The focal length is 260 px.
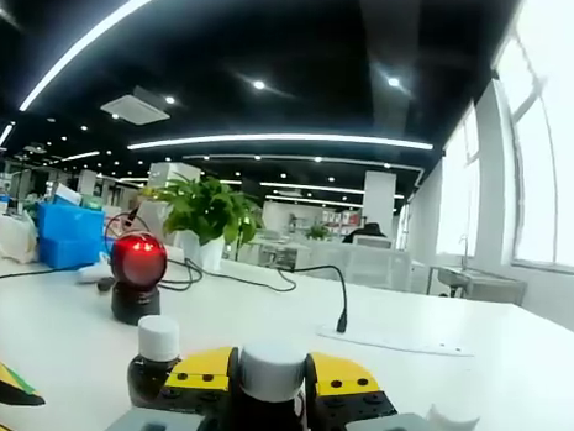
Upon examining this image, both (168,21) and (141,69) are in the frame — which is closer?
(168,21)

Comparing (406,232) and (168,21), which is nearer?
(168,21)

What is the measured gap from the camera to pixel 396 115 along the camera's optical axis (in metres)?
3.21

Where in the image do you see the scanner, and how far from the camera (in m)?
[137, 277], 0.319 m

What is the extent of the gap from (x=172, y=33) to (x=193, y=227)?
2599 mm

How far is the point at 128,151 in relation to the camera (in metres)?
4.80

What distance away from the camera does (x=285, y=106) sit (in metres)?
3.45

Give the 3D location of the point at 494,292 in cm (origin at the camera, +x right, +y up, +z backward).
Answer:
(133.0, -46.9, -121.5)

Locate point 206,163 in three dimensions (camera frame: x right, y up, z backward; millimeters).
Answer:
(-1706, 1120, -5304)

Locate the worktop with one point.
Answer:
[516,379]

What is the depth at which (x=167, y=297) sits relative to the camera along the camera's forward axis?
0.49m

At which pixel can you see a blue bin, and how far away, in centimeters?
(70, 234), 43.6 centimeters

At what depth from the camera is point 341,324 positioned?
430mm

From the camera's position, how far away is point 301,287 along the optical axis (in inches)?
31.16

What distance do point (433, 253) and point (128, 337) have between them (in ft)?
13.35

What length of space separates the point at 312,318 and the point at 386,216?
4.88 meters

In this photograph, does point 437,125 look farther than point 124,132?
No

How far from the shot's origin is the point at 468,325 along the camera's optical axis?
0.48 metres

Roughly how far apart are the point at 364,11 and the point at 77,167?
6594 mm

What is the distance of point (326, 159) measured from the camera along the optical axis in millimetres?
4892
